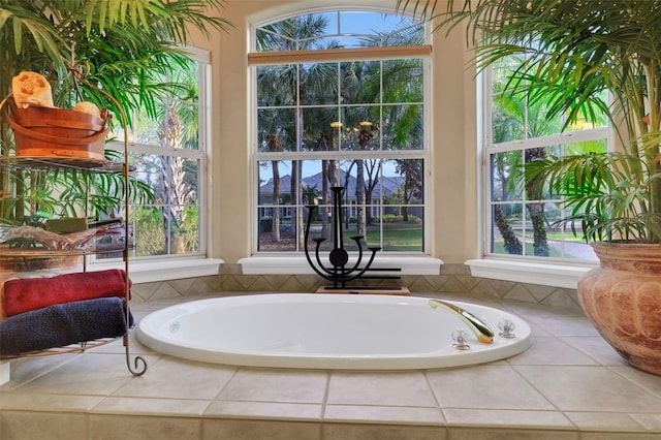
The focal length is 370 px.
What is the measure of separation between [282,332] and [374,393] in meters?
1.21

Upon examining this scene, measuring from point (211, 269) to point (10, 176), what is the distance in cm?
137

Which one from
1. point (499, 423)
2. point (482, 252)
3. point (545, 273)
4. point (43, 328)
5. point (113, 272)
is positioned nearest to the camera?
point (499, 423)

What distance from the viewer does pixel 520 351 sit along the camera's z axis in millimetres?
1418

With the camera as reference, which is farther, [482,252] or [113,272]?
[482,252]

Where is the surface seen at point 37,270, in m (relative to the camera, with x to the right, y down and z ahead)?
(-1.10, 0.19, 1.39)

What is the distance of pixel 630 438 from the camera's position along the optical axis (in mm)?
916

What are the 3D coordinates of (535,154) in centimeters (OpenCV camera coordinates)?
(132, -42, 240)

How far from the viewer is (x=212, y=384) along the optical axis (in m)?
1.16

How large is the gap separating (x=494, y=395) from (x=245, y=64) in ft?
8.54

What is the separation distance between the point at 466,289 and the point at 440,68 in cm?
156

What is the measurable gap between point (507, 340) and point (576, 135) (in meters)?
1.45

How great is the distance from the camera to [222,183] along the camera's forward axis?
2770 mm

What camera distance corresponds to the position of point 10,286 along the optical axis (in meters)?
1.22

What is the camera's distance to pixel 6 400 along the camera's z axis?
3.55ft

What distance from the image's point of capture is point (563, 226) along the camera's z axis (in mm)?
2219

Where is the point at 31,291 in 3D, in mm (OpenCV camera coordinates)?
(-998, 239, 1238)

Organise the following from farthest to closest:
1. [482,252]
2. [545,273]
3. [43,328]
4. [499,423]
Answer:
1. [482,252]
2. [545,273]
3. [43,328]
4. [499,423]

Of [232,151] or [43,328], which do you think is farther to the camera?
[232,151]

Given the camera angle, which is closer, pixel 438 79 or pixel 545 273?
pixel 545 273

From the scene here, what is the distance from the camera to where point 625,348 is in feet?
4.16

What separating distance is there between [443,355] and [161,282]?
1.92m

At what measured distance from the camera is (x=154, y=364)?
133 centimetres
